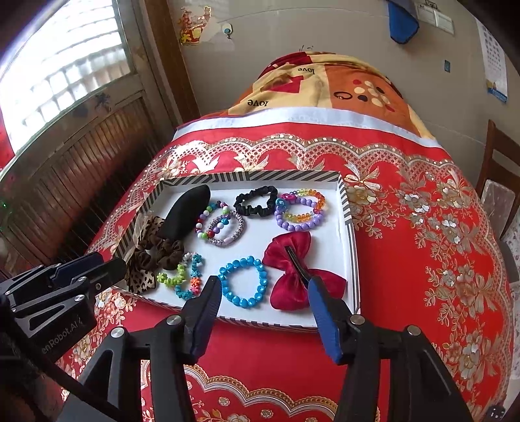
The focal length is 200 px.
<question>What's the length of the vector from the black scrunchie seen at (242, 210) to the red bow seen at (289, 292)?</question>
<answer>14 cm</answer>
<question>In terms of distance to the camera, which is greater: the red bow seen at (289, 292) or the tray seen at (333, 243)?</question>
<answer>The tray</answer>
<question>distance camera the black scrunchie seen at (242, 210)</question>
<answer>29 cm</answer>
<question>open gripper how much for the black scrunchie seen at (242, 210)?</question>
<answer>6 cm</answer>
